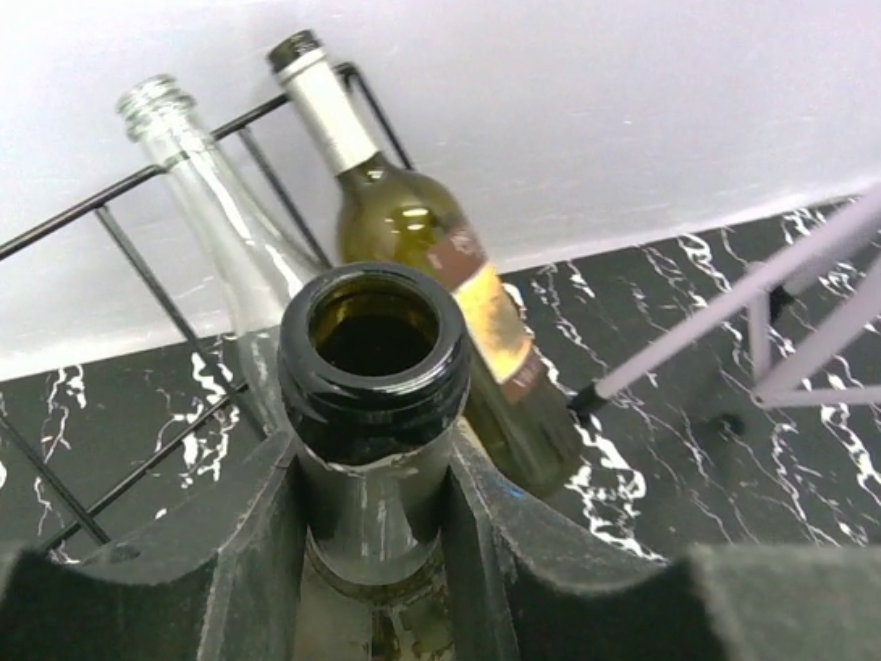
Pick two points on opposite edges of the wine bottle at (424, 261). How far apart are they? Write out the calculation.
True span ≈ 29.0 cm
Edge pixels: (270, 53), (577, 469)
Span in pixels = √((577 - 270)² + (469 - 53)²) = 517 px
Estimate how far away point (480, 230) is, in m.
0.51
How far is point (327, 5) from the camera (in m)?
0.33
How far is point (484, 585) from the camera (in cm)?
8.6
